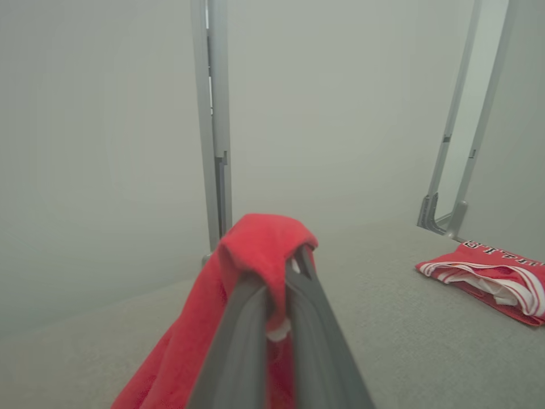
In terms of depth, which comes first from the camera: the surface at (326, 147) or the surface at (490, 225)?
surface at (326, 147)

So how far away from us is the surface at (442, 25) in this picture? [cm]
90.5

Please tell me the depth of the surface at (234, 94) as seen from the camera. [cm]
64.7

